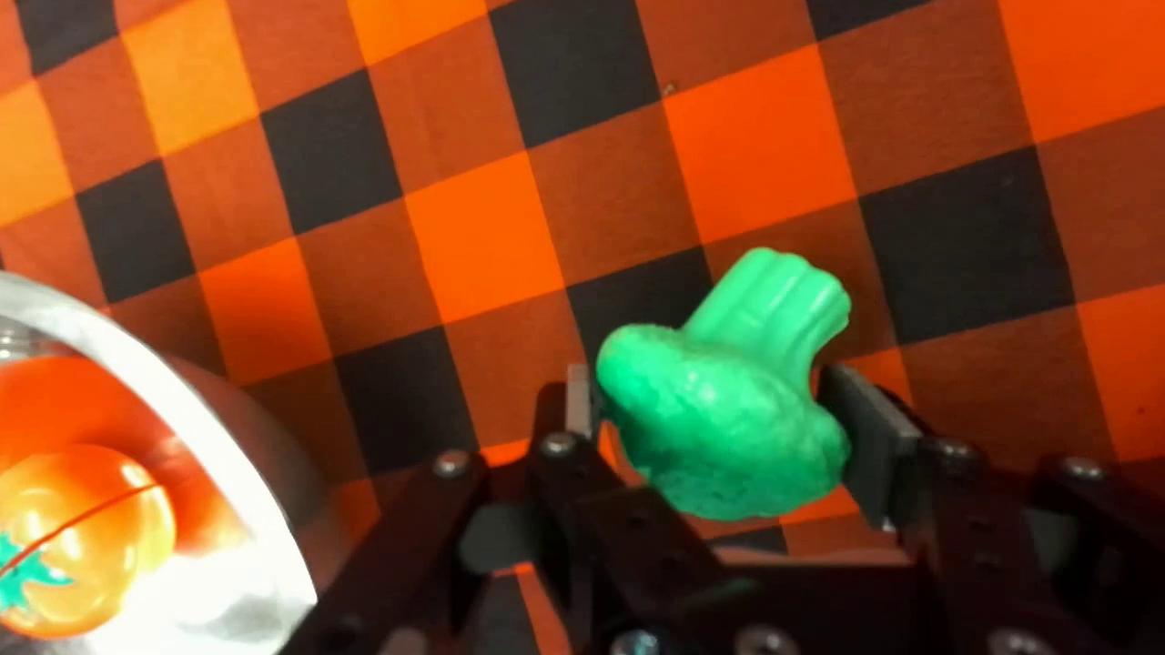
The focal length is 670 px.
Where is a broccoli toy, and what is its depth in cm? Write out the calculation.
Location: (718, 418)
Endpoints: (697, 308), (811, 502)
Size in the image = sqrt((811 - 697)**2 + (502 - 308)**2) = 225 px
True size ~ 4.8 cm
Depth = focal length * true size / size in the image = 670 * 4.8 / 225 = 14.3 cm
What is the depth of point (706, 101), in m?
0.18
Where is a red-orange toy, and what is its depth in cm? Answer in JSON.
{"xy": [90, 537], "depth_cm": 20.2}
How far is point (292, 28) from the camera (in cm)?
20.3
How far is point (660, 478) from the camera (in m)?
0.14
